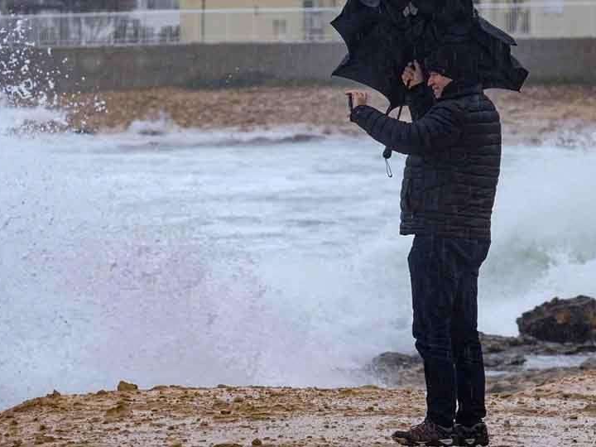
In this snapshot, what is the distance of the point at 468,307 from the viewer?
9.84 meters

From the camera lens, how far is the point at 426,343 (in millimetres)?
9827

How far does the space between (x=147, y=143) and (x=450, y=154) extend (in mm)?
70209

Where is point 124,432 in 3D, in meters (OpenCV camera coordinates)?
(-0.70, 0.84, 11.24)

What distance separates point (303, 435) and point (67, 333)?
8044 millimetres

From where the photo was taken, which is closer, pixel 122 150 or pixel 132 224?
pixel 132 224

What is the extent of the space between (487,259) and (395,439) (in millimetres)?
20303

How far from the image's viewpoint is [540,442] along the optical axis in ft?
34.6

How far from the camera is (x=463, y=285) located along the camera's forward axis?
972 cm

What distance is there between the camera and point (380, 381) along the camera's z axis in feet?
61.7

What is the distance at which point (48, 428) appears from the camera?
11.7 metres

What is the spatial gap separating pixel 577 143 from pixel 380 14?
6694 cm

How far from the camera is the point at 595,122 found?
77934 mm

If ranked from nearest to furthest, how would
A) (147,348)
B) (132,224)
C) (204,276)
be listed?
(147,348), (204,276), (132,224)

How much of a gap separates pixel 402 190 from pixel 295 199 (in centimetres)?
4126

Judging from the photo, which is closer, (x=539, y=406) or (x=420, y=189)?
(x=420, y=189)

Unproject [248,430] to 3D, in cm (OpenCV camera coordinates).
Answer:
(-20, 83, 1112)

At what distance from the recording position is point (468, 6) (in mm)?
9644

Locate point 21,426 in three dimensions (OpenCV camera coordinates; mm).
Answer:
(-1186, 873, 11946)

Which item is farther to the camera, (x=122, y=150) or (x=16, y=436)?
(x=122, y=150)

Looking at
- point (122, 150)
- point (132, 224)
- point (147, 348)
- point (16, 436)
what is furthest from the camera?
point (122, 150)

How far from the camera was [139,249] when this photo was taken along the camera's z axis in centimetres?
2344

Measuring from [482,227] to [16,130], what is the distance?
4194 centimetres
